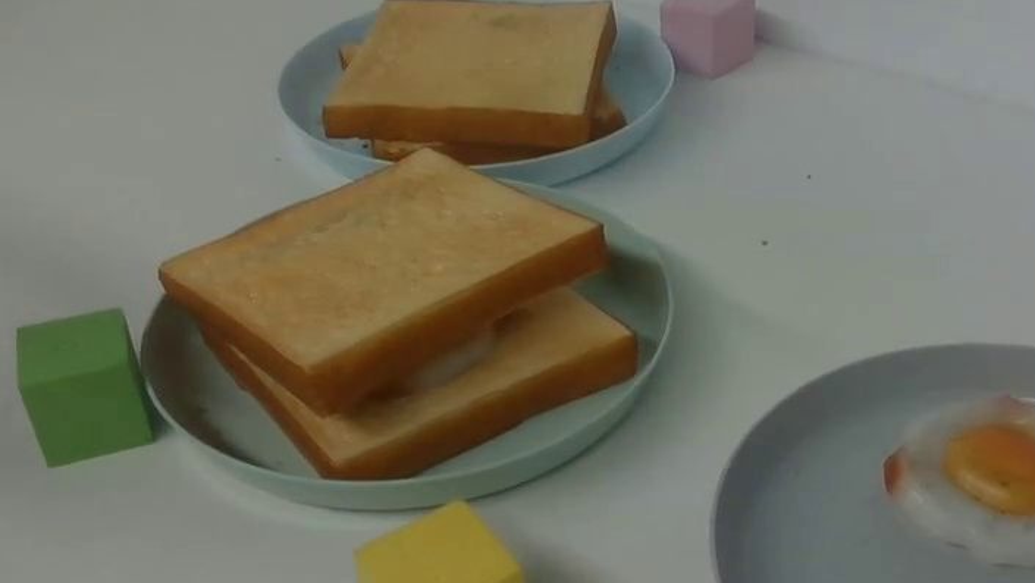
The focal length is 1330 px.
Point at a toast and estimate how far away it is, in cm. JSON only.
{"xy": [344, 288], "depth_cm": 45.2}
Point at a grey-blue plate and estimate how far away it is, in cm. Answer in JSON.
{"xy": [213, 413], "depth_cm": 47.3}
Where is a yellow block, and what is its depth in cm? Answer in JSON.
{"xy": [441, 574], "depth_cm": 36.7}
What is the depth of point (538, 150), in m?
0.601
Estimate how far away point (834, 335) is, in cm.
51.4
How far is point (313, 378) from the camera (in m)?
0.414
